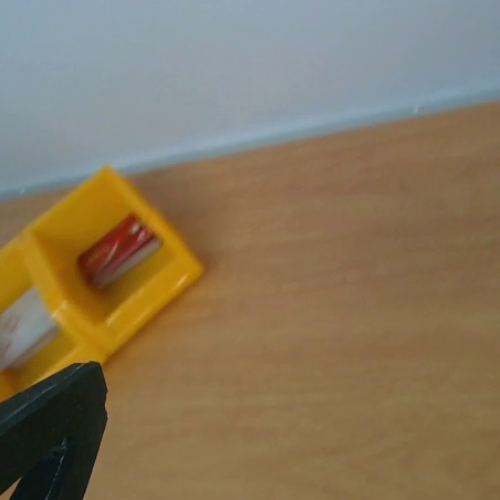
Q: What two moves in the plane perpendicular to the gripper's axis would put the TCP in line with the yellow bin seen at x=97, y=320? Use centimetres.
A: left 20.2; down 18.9
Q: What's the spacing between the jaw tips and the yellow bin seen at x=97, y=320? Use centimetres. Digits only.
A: 38.6
